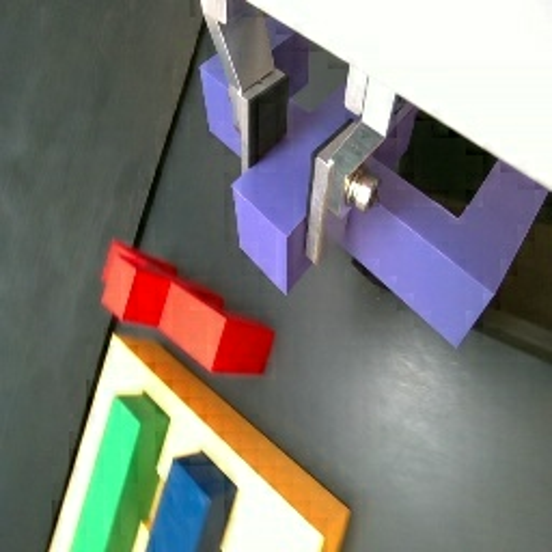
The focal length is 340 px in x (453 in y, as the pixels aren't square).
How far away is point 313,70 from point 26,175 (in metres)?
0.315

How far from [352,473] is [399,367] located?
0.066 meters

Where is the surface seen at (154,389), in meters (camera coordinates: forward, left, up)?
(0.280, 0.096, -0.069)

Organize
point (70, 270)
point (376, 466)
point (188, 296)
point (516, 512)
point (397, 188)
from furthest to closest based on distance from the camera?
point (70, 270) > point (188, 296) > point (376, 466) > point (516, 512) > point (397, 188)

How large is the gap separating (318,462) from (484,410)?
116 millimetres

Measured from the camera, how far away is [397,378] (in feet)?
0.769

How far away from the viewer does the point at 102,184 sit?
15.10 inches

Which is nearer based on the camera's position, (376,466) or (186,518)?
(186,518)

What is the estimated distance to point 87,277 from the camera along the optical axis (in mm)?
388

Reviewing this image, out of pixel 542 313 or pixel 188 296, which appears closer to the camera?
pixel 542 313

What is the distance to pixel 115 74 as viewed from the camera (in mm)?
376

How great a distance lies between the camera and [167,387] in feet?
0.899

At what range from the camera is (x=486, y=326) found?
18.4 cm

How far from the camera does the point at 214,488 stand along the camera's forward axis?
0.214m

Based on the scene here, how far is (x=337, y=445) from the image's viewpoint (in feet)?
0.816

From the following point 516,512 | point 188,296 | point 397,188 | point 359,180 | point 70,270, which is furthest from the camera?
point 70,270

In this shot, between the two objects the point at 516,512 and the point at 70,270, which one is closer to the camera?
the point at 516,512

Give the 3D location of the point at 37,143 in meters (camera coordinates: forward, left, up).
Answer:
(0.363, 0.252, 0.110)

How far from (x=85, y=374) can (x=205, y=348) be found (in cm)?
23.8

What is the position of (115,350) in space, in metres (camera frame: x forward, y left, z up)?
(0.313, 0.144, -0.050)

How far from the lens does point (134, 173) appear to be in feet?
1.285

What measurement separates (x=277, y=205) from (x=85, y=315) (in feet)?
1.103

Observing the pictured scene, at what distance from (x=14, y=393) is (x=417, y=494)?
0.418m
